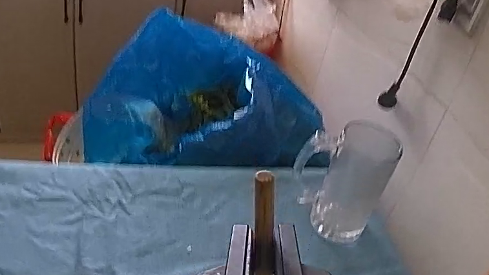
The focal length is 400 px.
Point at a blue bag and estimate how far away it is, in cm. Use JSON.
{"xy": [136, 117], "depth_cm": 73.7}
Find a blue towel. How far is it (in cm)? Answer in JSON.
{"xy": [0, 259], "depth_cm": 37.5}
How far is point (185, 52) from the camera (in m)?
0.756
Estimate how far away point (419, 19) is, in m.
0.605
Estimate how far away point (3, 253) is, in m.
0.382
